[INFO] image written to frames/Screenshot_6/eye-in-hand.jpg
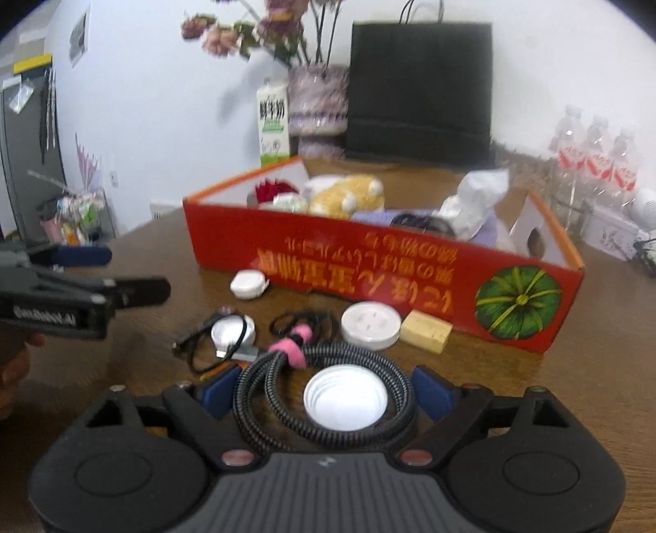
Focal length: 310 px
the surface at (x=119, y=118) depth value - 981 millimetres
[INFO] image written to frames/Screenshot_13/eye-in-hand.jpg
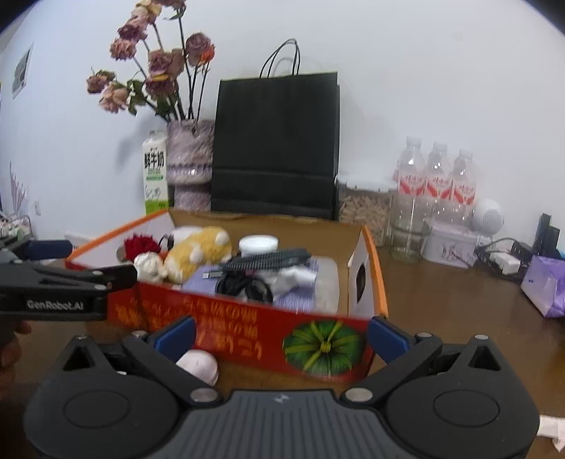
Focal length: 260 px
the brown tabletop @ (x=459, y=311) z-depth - 279 millimetres
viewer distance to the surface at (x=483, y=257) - 432 millimetres
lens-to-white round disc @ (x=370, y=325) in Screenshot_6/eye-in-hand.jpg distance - 204 millimetres
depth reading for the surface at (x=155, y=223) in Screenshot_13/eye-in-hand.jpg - 391 millimetres
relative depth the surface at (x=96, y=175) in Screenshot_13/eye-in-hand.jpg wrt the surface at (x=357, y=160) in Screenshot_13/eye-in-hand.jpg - 255 millimetres
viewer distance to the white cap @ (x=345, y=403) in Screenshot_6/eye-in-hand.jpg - 132 millimetres
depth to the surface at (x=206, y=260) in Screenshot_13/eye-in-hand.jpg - 324 millimetres
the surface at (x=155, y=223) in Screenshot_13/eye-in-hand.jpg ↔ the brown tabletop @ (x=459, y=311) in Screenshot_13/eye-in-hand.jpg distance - 469 millimetres
